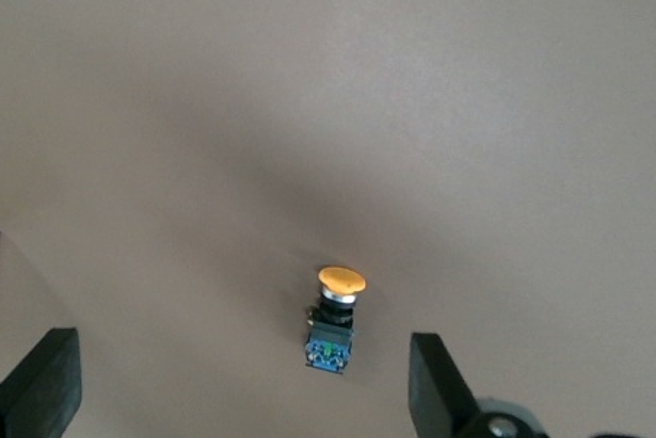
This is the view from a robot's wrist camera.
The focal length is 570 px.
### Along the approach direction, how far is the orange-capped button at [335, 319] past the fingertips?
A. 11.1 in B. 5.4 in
A

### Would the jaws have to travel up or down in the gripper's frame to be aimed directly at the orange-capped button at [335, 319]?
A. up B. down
B

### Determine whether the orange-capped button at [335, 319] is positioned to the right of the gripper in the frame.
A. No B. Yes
B

